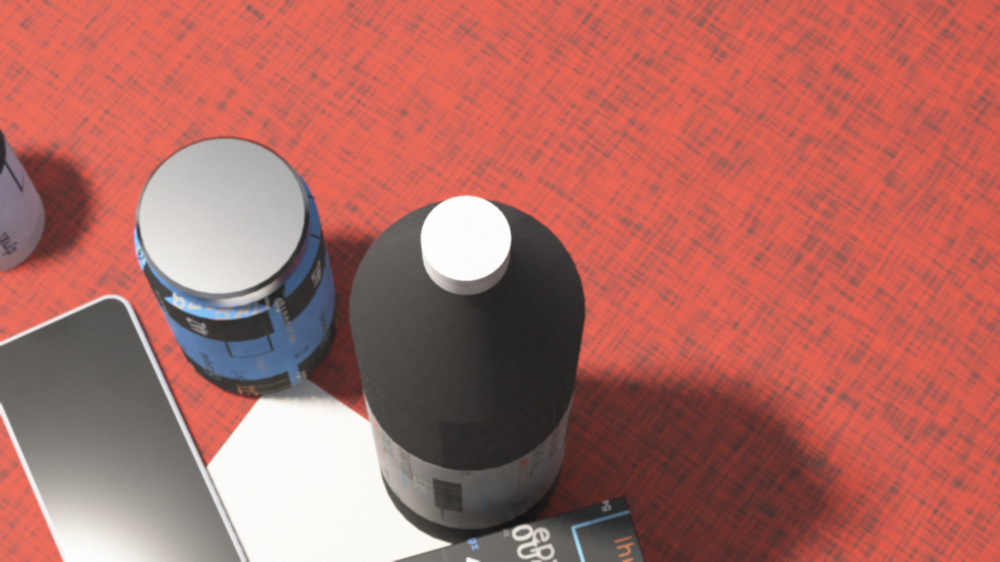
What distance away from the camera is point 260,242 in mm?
872

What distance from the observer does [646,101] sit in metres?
1.056

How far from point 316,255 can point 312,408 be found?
13.2 centimetres

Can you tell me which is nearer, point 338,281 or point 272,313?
point 272,313

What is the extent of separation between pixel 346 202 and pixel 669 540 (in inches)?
9.11

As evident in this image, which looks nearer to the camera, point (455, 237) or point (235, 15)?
point (455, 237)

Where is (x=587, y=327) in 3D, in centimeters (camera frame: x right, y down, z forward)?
(4.3, 2.3, 101.8)

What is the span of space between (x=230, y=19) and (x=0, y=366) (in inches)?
8.41

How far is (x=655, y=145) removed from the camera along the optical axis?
1.049 meters

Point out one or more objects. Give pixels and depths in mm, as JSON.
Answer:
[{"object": "jar", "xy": [238, 264], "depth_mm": 869}]

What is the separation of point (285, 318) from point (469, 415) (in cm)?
17.3

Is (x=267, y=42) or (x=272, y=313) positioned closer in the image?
(x=272, y=313)

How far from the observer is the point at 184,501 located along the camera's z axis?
980 mm

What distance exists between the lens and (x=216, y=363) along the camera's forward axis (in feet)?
3.127

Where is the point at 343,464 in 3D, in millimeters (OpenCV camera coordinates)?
(-75, 87, 995)

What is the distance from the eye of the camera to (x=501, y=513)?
92.5 centimetres

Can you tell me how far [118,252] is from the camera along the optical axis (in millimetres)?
1028

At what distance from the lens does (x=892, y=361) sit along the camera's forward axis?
39.92 inches
